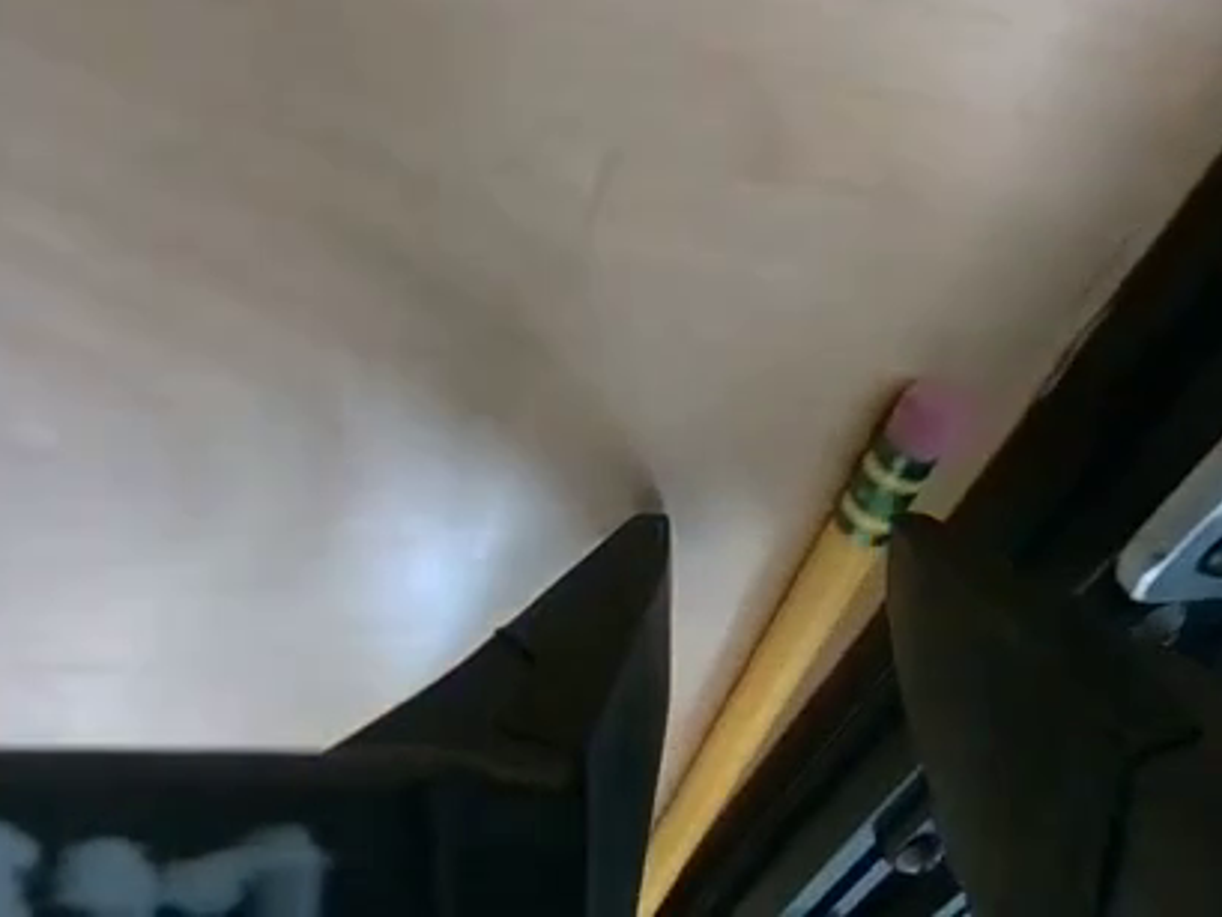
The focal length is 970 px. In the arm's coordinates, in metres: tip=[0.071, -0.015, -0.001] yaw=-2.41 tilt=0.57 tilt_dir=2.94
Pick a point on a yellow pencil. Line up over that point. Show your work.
Yellow pencil: at (835, 583)
Where the gripper would land: (758, 515)
Error right in the picture ≈ 0.009 m
Error up in the picture ≈ -0.012 m
Picture right, in the arm's axes = (cos(yaw), sin(yaw)) = (cos(-2.41), sin(-2.41)) = (-0.744, -0.668)
Picture up, in the arm's axes = (-sin(yaw), cos(yaw)) = (0.668, -0.744)
Move = error right · picture right + error up · picture up = 0.009 · (-0.744, -0.668) + (-0.012) · (0.668, -0.744) = (-0.015, 0.003) m
Target = tip + move = (0.071, -0.015) + (-0.015, 0.003) = (0.056, -0.012) m
Distance to move = √((-0.015)² + 0.003²) = 0.015 m
Lined up already (within 0.02 m)? 0.015 < 0.02, so yes
